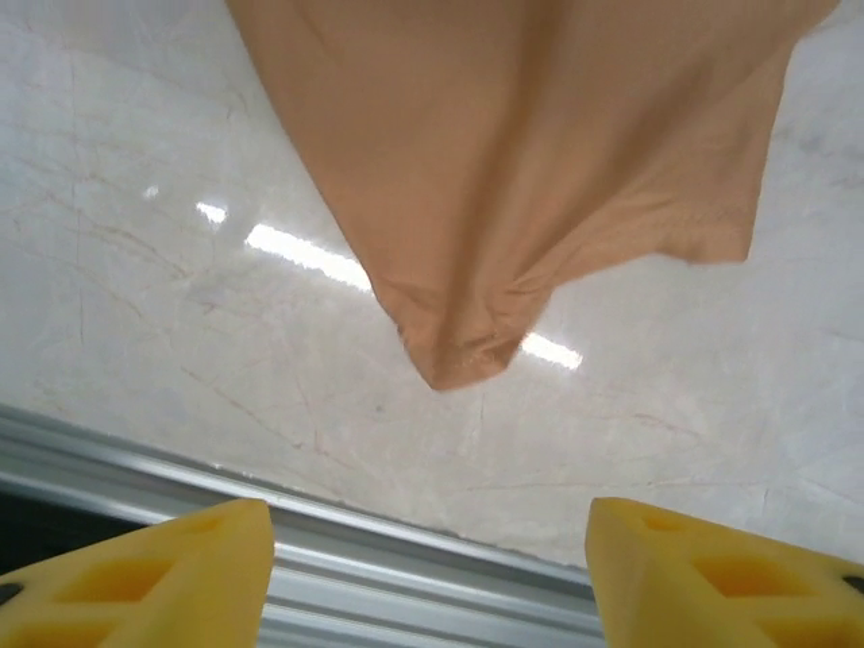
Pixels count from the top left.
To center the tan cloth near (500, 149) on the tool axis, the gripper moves 21 mm to the right and 51 mm up.
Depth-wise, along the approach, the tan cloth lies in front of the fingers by 93 mm.
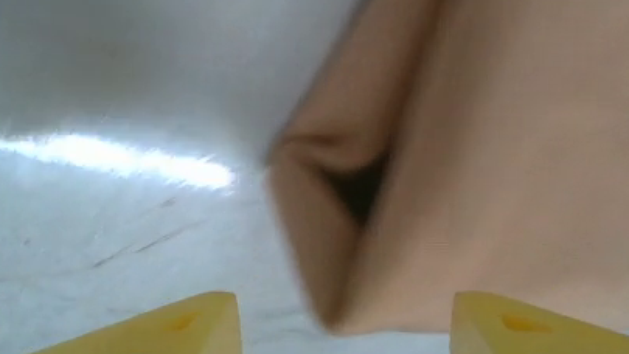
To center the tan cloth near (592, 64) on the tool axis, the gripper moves 63 mm to the right and 12 mm up.
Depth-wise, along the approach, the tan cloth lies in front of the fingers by 73 mm.
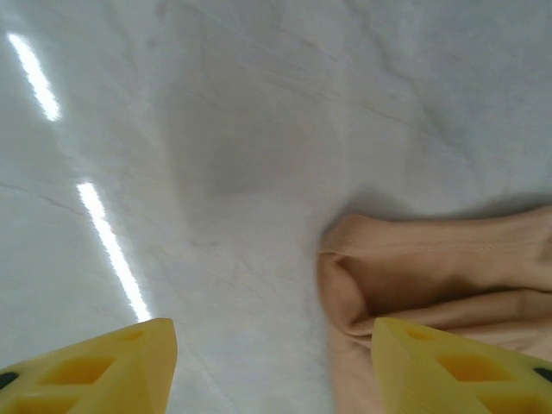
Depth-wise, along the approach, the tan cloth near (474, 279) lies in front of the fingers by 44 mm.
